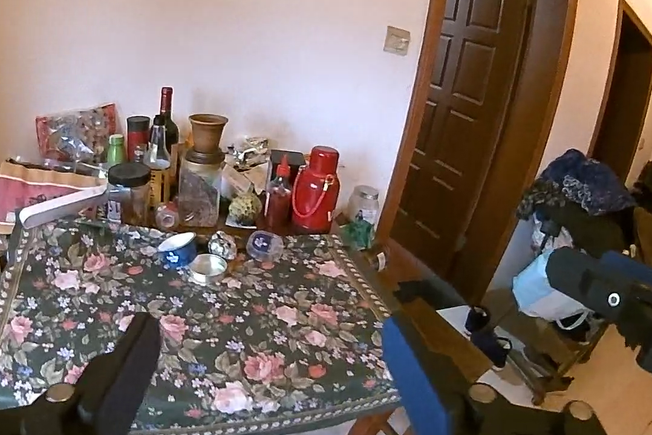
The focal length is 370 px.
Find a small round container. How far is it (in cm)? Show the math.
Position in the image: (208, 267)
Endpoints: (189, 269), (226, 269)
Size in the image = 226 − 189 = 37 px
Real size ≈ 7.1 cm
Depth = focal length × real size ÷ size in the image = 370 × 7.1 ÷ 37 = 71.0 cm
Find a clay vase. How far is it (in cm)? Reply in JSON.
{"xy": [205, 126], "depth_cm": 75.1}
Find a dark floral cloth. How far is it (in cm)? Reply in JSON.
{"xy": [272, 349], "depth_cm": 54.6}
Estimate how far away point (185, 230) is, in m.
0.81
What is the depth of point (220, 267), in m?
0.70
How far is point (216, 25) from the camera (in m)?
0.91
